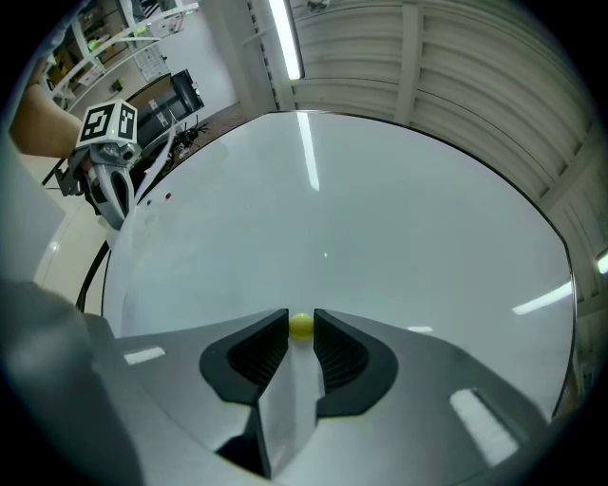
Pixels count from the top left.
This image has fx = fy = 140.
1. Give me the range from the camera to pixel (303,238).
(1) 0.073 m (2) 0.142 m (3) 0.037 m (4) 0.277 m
2
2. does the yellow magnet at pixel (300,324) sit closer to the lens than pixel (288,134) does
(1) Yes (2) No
1
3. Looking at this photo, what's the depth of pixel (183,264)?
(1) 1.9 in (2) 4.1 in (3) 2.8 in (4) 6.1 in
4
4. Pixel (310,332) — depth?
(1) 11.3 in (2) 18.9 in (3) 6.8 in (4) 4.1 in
4
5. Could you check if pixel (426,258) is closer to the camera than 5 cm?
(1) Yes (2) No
2
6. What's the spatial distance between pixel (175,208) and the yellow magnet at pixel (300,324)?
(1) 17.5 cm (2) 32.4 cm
2
